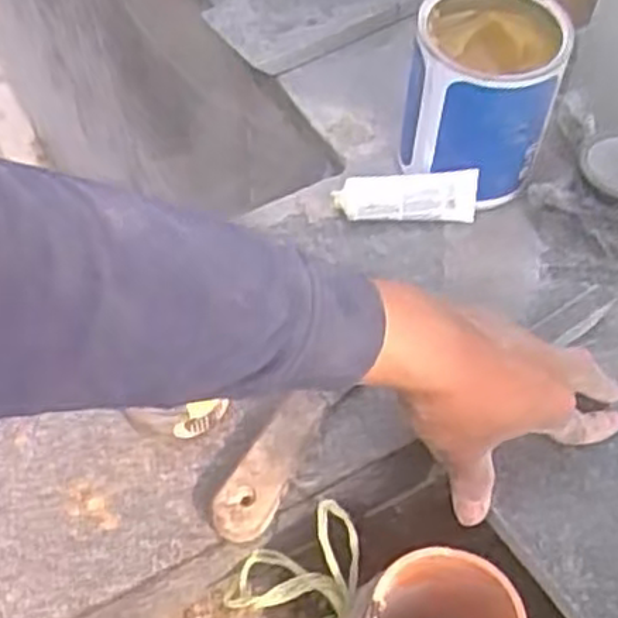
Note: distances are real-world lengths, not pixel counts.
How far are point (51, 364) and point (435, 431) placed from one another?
0.650 ft

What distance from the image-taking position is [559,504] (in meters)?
0.514

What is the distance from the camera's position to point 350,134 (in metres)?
0.736

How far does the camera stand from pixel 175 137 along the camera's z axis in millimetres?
1072

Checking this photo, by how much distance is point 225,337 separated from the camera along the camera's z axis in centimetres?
36.1

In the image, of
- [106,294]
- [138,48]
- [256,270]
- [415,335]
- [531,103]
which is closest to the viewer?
[106,294]

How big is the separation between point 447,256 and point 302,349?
0.305 meters

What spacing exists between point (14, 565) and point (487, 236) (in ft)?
1.274

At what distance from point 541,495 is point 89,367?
284 millimetres

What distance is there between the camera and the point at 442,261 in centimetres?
65.8

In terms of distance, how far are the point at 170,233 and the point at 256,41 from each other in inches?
18.12

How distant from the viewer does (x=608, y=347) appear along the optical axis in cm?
62.8

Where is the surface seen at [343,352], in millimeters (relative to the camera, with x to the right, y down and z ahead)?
(15, 18, 398)

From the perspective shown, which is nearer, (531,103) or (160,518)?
(160,518)

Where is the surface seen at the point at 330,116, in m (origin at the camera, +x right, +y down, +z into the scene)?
(0.018, -0.155, 0.759)

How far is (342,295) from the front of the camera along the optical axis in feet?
1.302

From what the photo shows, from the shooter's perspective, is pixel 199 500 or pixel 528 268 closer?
pixel 199 500

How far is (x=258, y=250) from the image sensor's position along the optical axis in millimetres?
378

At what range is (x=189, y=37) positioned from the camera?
94.4 cm

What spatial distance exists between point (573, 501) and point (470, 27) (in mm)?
346

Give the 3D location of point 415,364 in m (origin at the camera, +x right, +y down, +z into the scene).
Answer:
(0.048, 0.025, 0.416)

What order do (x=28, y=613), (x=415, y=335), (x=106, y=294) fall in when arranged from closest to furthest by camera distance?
(x=106, y=294) → (x=415, y=335) → (x=28, y=613)

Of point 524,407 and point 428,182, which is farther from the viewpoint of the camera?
point 428,182
